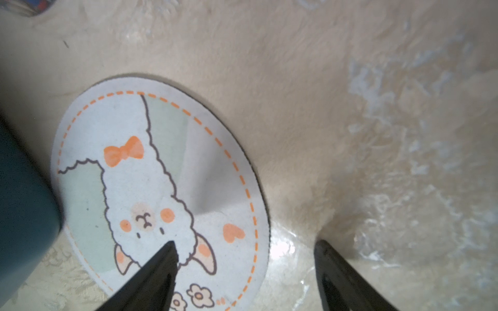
### If each half of the frame held a separate inventory, which half's inventory, right or left, would be missing the orange bow?
right

### Counting everything to the gripper's right as seen by the camera, is the orange bow one of the things counted?
no

### Does hugging the left side of the frame give less or more clearance from the round white lamb-print coaster seen at <154, 180> than hugging the right side?
less

